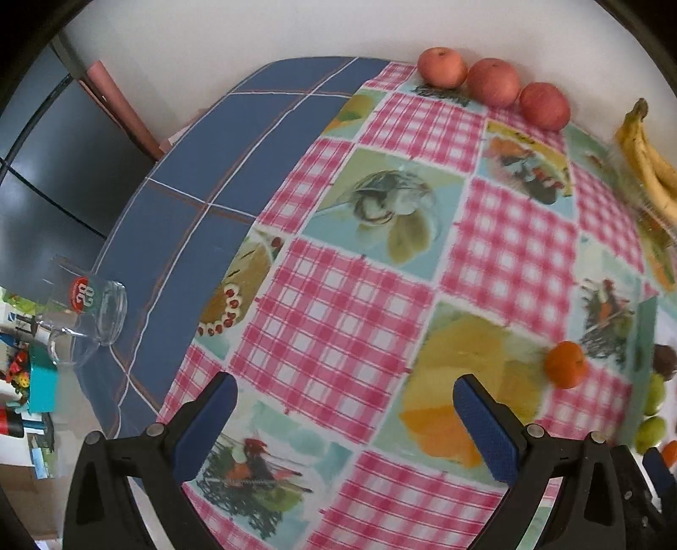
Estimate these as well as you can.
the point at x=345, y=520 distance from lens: 14.0 cm
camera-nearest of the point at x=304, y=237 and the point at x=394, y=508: the point at x=394, y=508
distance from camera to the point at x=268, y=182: 24.6 cm
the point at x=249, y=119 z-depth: 29.9 cm
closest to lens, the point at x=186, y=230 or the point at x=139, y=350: the point at x=139, y=350
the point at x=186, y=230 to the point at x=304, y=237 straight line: 14.9 cm
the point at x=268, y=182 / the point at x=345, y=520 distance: 31.6 cm
